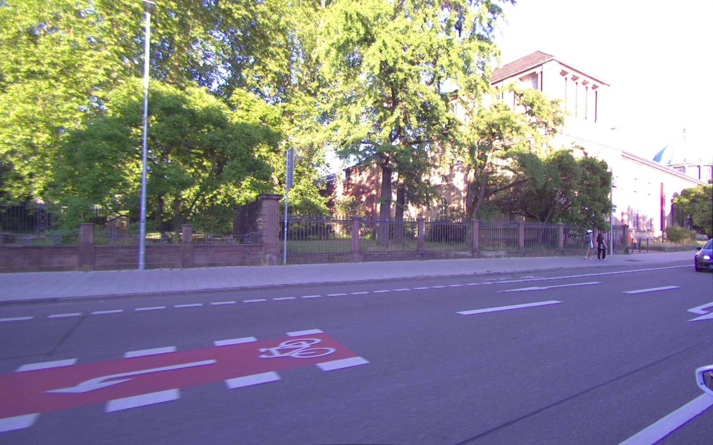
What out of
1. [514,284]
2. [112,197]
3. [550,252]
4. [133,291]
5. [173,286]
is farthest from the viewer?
[550,252]

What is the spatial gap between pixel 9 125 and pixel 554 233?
3217cm

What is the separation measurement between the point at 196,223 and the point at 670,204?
208ft

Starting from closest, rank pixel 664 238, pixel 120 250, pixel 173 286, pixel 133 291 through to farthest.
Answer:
pixel 133 291 → pixel 173 286 → pixel 120 250 → pixel 664 238

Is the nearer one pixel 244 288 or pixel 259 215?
pixel 244 288

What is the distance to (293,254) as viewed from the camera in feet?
50.0

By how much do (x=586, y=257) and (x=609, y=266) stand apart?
4.07 metres

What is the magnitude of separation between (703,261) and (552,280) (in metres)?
9.98

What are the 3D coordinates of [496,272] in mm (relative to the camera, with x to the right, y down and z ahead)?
(5496, 1830, 14620)

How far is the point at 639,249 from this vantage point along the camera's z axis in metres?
28.1

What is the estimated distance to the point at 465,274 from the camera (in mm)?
13807

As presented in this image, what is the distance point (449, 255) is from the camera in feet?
62.9

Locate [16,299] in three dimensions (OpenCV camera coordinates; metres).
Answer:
(-7.12, 1.47, 7.59)

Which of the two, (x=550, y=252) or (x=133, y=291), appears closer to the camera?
(x=133, y=291)

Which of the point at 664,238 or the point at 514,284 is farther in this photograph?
the point at 664,238

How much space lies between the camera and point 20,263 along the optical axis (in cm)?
1124

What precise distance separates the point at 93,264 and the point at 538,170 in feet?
69.2

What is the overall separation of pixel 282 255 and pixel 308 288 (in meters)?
5.07

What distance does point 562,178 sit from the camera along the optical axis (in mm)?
26873

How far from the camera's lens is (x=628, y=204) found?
41.7 metres

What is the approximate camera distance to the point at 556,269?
16.2 meters

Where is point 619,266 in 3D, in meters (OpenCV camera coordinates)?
(12.36, 1.86, 17.33)

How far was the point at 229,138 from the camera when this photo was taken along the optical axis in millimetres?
14602
